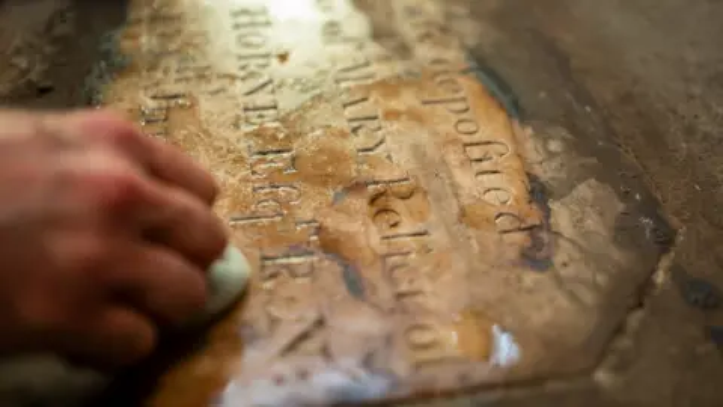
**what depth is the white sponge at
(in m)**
Around 0.57 m.

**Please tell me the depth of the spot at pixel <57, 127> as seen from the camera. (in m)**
It's roughly 0.52 m from the lens.

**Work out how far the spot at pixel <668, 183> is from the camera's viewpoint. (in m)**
I'd estimate 0.65 m.

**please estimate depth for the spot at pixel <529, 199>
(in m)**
0.64 m or so.

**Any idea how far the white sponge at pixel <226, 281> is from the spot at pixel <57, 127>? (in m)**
Around 0.11 m, point to point.

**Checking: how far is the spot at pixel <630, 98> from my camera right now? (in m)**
0.70 m or so.

